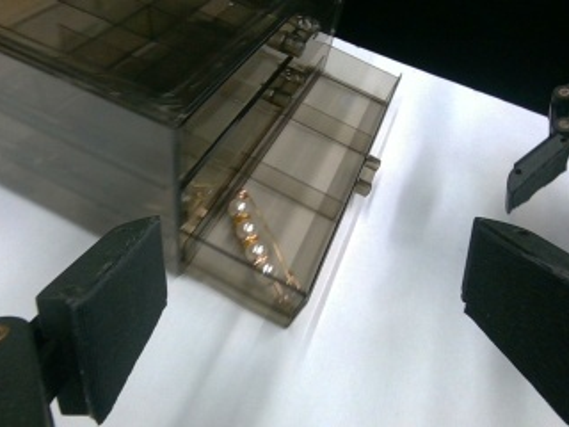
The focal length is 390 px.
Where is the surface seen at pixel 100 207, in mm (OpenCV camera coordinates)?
(-88, -3, 182)

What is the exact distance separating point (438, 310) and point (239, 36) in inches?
7.16

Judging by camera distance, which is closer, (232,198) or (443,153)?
(232,198)

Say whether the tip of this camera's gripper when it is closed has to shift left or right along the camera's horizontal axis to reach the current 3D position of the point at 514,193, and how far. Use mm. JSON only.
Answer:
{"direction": "right", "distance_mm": 106}

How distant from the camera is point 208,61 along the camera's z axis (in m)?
0.147

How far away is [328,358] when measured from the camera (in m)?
0.195

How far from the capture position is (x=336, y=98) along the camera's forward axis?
0.322 meters

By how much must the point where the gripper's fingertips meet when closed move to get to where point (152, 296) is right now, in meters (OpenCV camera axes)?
(-0.039, 0.011, -0.027)

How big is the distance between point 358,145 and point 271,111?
8.4 centimetres

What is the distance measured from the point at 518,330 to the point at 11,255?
0.217m

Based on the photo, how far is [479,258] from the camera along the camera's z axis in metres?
0.088

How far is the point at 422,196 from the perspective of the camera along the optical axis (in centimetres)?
27.7

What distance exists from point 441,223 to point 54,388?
9.90 inches

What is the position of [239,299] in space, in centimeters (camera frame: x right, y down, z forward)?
(-2.4, 4.5, 20.3)

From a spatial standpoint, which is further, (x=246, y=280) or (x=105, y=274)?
(x=246, y=280)

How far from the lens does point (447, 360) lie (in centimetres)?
20.8

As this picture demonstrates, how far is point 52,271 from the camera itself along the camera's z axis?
0.191m

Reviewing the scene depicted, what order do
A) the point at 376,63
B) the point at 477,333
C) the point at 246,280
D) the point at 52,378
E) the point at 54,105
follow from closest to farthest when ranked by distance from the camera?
1. the point at 52,378
2. the point at 54,105
3. the point at 246,280
4. the point at 477,333
5. the point at 376,63

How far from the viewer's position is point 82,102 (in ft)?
0.437

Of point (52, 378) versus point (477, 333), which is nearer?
point (52, 378)

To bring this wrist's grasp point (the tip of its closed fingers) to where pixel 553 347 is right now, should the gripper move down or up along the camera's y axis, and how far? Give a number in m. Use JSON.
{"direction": "down", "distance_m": 0.017}

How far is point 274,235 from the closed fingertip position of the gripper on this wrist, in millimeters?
119

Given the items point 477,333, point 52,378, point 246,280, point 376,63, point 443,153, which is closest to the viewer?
point 52,378

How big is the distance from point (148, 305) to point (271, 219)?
156 mm

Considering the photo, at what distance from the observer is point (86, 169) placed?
6.42 inches

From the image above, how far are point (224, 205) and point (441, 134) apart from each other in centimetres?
20.1

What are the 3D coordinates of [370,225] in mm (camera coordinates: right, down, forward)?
(56, 8, 252)
